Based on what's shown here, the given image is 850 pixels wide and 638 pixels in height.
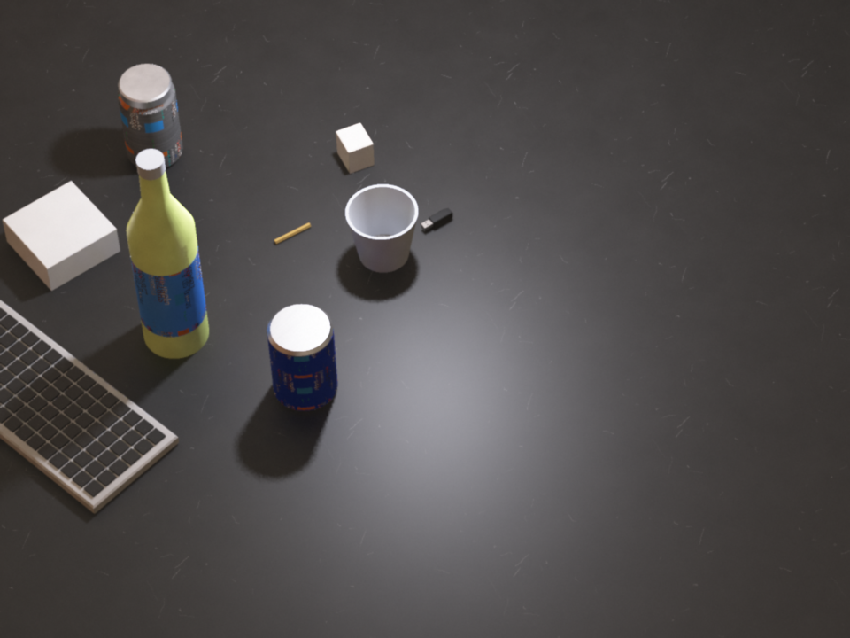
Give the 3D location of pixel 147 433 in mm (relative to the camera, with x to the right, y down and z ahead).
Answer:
(-312, 129, 2986)

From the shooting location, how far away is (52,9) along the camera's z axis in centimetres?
343.1

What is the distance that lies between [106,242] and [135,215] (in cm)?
23.0

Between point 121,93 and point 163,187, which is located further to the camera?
point 121,93

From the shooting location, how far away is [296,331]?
2.950 metres

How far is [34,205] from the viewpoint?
10.386ft

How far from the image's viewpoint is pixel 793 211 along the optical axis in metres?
3.189

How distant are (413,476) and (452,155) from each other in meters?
0.482

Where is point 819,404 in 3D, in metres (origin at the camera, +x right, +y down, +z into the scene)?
(0.447, 0.097, 3.008)

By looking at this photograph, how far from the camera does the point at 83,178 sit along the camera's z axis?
10.651 ft

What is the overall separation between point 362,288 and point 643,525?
18.19 inches

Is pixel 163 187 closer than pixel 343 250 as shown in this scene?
Yes

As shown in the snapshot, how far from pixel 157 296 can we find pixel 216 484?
221mm

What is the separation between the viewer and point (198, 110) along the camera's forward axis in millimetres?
3314

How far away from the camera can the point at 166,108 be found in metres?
3.176

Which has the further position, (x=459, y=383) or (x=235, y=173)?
(x=235, y=173)

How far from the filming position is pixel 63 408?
9.866 ft
